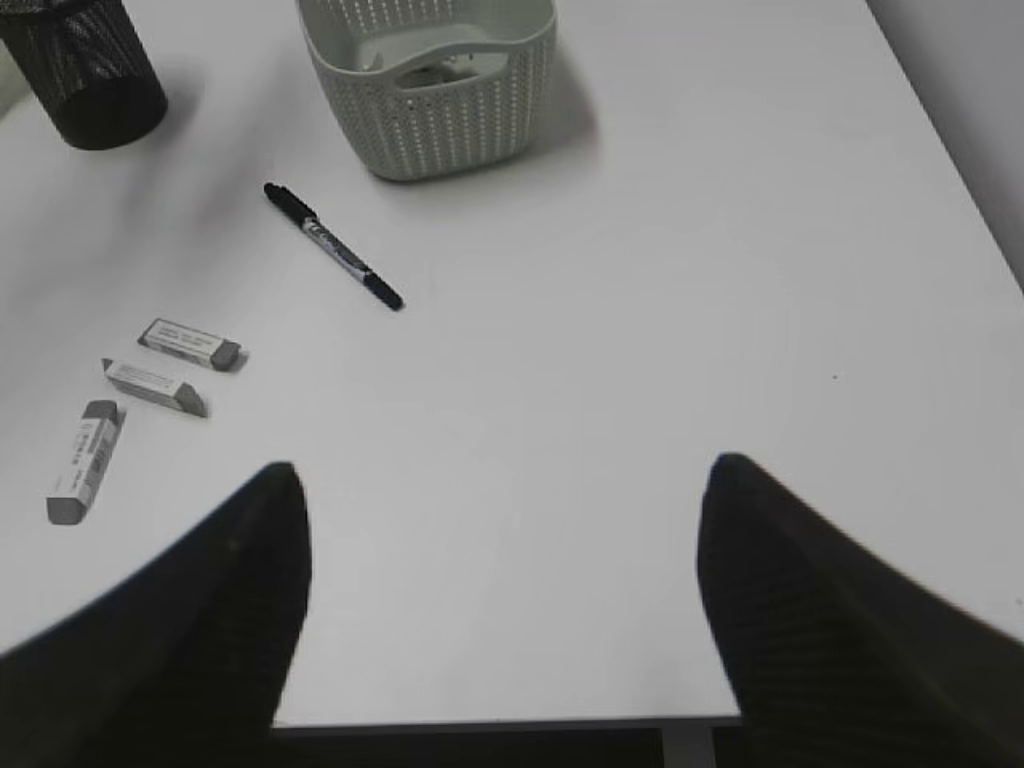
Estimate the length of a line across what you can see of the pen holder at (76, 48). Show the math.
Physical span: about 7.5 cm
Edge pixels: (32, 87), (137, 35)
Apparent span = sqrt((137 - 32)^2 + (87 - 35)^2) = 117 px
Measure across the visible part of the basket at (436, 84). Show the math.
Physical span: about 13.9 cm
Edge pixels: (324, 90), (549, 90)
Apparent span = 549 - 324 = 225 px
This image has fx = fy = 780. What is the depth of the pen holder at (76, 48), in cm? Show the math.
Distance = focal length * physical span / apparent span = 780 * 7.5 / 117 = 50.0 cm
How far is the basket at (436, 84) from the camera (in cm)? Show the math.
Distance = focal length * physical span / apparent span = 780 * 13.9 / 225 = 48.2 cm
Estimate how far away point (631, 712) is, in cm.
31.5
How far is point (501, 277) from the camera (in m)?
0.46
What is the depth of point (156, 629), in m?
0.08
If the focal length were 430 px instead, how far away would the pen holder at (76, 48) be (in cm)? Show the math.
Distance = focal length * physical span / apparent span = 430 * 7.5 / 117 = 27.6 cm
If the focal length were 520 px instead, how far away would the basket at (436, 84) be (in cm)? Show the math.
Distance = focal length * physical span / apparent span = 520 * 13.9 / 225 = 32.1 cm
